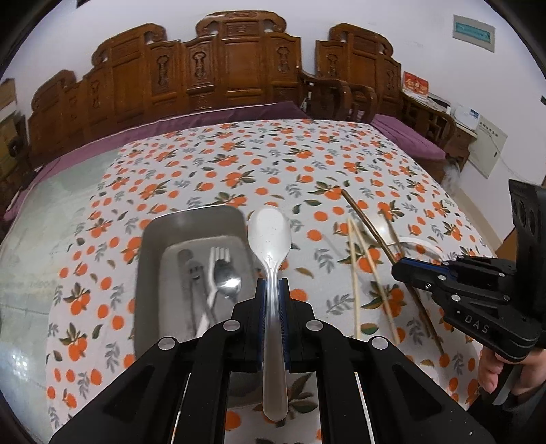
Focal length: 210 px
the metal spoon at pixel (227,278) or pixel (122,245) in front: metal spoon at pixel (227,278)
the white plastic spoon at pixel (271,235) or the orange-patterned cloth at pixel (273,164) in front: white plastic spoon
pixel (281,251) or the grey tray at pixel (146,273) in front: pixel (281,251)
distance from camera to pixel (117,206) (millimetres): 317
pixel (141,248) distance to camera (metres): 0.20
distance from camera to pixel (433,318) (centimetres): 20
